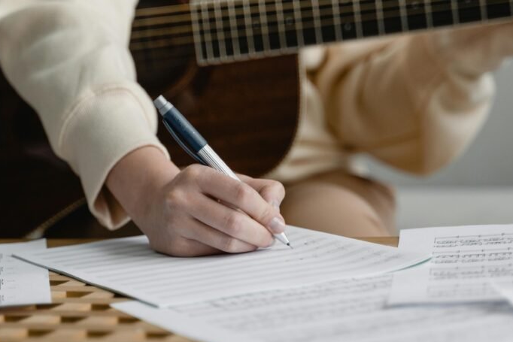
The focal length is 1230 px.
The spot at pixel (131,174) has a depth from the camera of 105.7 cm.
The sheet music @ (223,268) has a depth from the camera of 92.3 cm.
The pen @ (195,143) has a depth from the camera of 100.2 cm.
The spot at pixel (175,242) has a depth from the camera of 97.8 cm.
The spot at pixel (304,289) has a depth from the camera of 85.6 cm.
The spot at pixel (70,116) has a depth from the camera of 111.7 cm.
